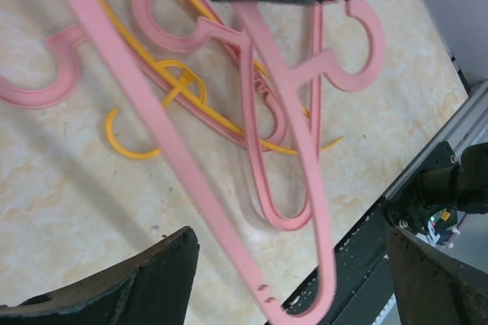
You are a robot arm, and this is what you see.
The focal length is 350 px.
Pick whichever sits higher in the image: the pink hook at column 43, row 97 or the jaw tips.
In the image, the pink hook at column 43, row 97 appears higher than the jaw tips.

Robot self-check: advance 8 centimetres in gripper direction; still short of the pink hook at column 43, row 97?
yes

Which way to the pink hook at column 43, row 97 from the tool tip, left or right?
Confirmed: left.

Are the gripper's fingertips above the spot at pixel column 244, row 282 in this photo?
Yes.

